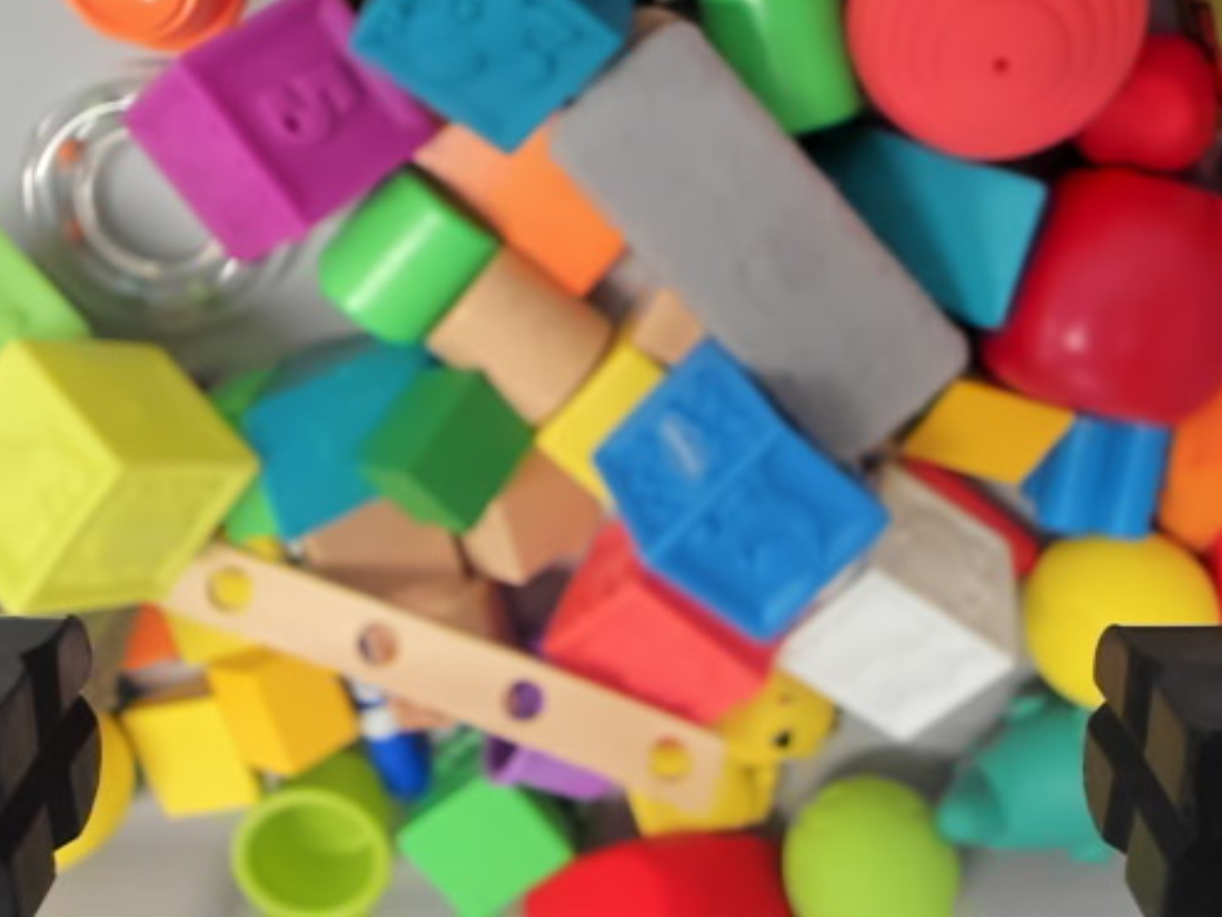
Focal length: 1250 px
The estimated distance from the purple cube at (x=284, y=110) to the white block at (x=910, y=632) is 24.1 cm.
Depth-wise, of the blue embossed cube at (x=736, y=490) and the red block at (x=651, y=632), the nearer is the blue embossed cube.
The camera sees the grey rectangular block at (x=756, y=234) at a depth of 34.0 cm.
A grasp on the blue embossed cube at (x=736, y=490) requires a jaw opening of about 7.4 cm.
